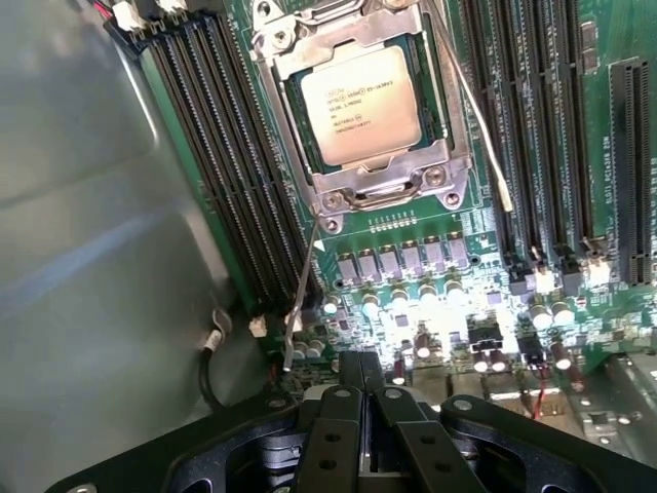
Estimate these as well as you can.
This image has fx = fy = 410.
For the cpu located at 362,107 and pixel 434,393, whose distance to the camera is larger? Farther: pixel 434,393
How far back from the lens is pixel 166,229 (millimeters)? 186 mm or so.
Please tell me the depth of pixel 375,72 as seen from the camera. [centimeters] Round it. Approximately 16 cm.
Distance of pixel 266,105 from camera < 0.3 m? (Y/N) Y
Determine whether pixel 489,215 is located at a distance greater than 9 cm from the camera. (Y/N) Y
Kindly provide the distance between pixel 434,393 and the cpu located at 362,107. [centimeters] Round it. My estimate is 14 cm.
